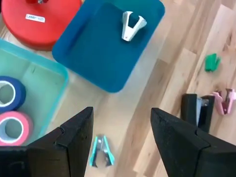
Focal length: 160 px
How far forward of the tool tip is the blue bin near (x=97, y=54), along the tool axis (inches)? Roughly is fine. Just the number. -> 9
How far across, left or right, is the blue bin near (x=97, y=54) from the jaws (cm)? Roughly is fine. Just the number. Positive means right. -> -3
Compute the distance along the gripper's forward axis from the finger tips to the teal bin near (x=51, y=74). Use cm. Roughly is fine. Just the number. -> 20
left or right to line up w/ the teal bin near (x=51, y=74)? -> left
